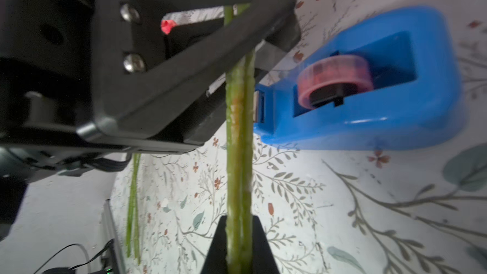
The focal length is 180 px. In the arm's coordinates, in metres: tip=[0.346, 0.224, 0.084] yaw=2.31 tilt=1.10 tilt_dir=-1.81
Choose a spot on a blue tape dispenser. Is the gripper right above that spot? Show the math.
Blue tape dispenser: pixel (406, 120)
Spot straight below the gripper: (309, 218)
Error right in the picture ≈ 0.073 m
Error up in the picture ≈ 0.042 m
Picture right, in the arm's axes = (cos(yaw), sin(yaw)) = (cos(2.31), sin(2.31)) = (-0.674, 0.739)
Picture up, in the arm's axes = (-sin(yaw), cos(yaw)) = (-0.739, -0.674)
Move = error right × picture right + error up × picture up = 0.073 × (-0.674, 0.739) + 0.042 × (-0.739, -0.674) = (-0.080, 0.026) m
Goal = tip + move = (0.346, 0.224) + (-0.080, 0.026) = (0.266, 0.250) m
Length of the move = √((-0.080)² + 0.026²) = 0.084 m
Lined up (within 0.02 m)? 0.084 ≥ 0.02, so no
